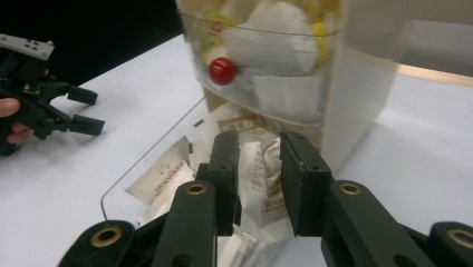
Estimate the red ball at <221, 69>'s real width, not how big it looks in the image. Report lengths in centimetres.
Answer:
1.6 centimetres
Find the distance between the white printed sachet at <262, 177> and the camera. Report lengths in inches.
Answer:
3.6 inches
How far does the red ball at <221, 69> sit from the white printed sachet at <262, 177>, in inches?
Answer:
3.1 inches
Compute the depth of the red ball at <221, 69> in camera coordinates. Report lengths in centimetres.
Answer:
14.5 centimetres
